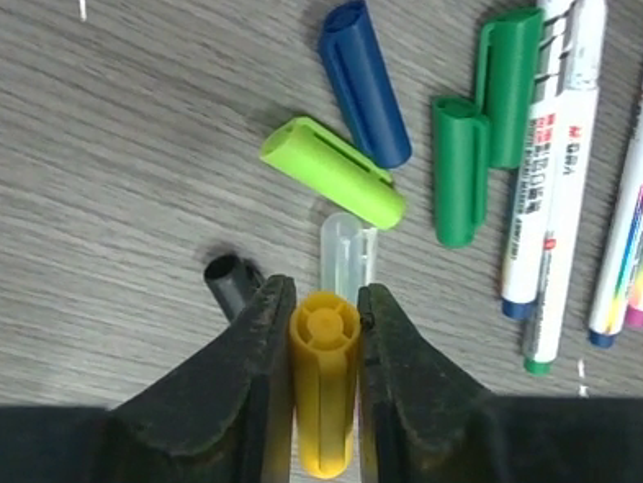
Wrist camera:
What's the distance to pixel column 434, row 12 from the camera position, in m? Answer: 0.171 m.
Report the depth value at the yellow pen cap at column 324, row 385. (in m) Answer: 0.122 m.
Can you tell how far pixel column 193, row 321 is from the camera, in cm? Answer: 20.3 cm.
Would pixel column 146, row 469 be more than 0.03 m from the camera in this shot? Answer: Yep.
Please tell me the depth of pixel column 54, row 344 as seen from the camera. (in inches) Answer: 7.7 in.
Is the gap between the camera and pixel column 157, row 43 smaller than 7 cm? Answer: Nope.
